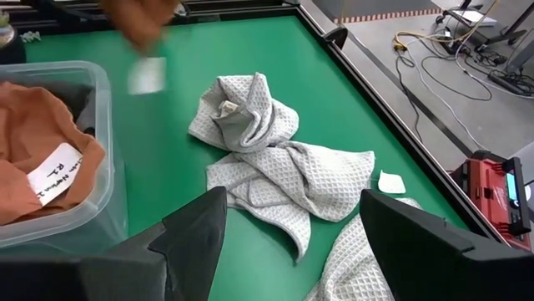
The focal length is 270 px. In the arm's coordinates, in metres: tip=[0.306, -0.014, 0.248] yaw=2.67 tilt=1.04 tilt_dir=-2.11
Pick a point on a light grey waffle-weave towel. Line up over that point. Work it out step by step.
Light grey waffle-weave towel: pixel (254, 122)
Going straight down, the gripper lands: below the image
Offset right in the image ≈ -0.012 m
Offset up in the image ≈ 0.202 m
Image right, in the arm's axes = (cos(yaw), sin(yaw)) = (cos(2.67), sin(2.67)) = (-0.891, 0.454)
Image up, in the arm's axes = (-sin(yaw), cos(yaw)) = (-0.454, -0.891)
Move = offset right × image right + offset up × image up = -0.012 × (-0.891, 0.454) + 0.202 × (-0.454, -0.891) = (-0.081, -0.185) m
Target = tip + move = (0.306, -0.014) + (-0.081, -0.185) = (0.225, -0.199) m
Distance to move = √((-0.081)² + (-0.185)²) = 0.202 m
Lined up to begin with (within 0.02 m)? 0.202 ≥ 0.02, so no
